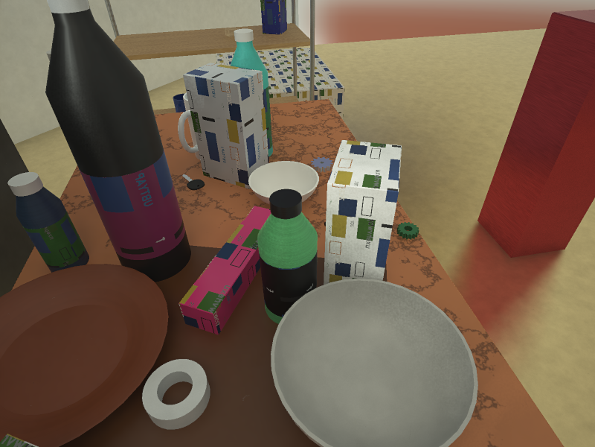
- How far is the box at (361, 210) from where the picture was taken?
(A) 13.8 inches
(B) 7.8 inches
(C) 4.4 inches
- (A) 13.8 inches
- Could you figure out which of the plate at (75, 349) and the spot at pixel (271, 172) is farther away?
(A) the spot at pixel (271, 172)
(B) the plate at (75, 349)
- (A) the spot at pixel (271, 172)
- what is distance of the bowl at (283, 179) to the camera
(A) 25.0 inches
(B) 14.7 inches
- (A) 25.0 inches
- What distance separates the spot at pixel (361, 124) from the camera?
(A) 66.6 inches
(B) 110.4 inches
- (B) 110.4 inches
- How far from the bowl at (283, 179) is the box at (361, 210)?
(A) 6.4 inches
(B) 11.9 inches
(C) 22.2 inches
- (B) 11.9 inches
- Estimate how far from the lens the spot at pixel (471, 368) is.
(A) 6.4 inches
(B) 12.6 inches
(C) 24.8 inches
(D) 48.6 inches
- (B) 12.6 inches
- How far are the plate at (75, 349) and the spot at pixel (379, 256) from each other?
(A) 13.1 inches
(B) 44.1 inches
(C) 81.0 inches
(D) 24.0 inches
- (A) 13.1 inches
